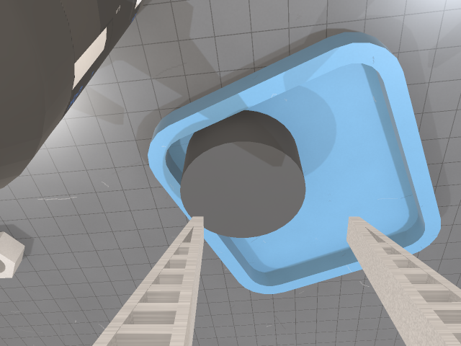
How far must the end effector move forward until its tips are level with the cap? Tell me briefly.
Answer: 38 millimeters from the fingertips.
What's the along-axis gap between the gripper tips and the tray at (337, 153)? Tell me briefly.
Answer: Approx. 65 millimeters.
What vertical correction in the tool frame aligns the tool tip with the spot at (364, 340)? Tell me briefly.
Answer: 157 millimeters down.
